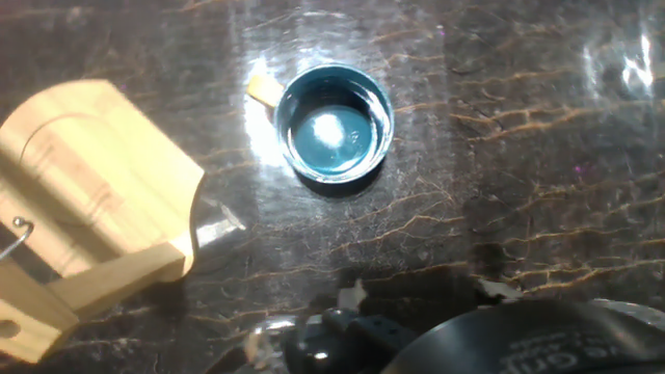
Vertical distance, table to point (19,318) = 22.1cm.
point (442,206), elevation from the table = 0.0cm.
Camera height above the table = 42.4cm.
